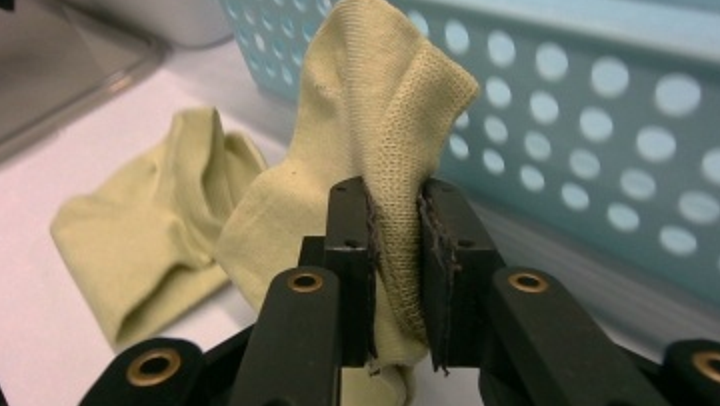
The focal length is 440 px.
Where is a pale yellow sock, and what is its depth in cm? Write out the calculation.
Position in the image: (137, 231)
Opposite edges: (82, 293), (259, 152)
Apparent size = sqrt((259 - 82)^2 + (293 - 152)^2) = 226 px
Physical size ≈ 8.9 cm
Distance from the camera = focal length * physical size / apparent size = 440 * 8.9 / 226 = 17.3 cm
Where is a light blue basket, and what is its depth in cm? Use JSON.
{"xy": [613, 41], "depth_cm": 10.1}
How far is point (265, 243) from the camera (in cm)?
12.6
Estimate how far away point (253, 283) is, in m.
0.130
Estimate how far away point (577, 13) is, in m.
0.263
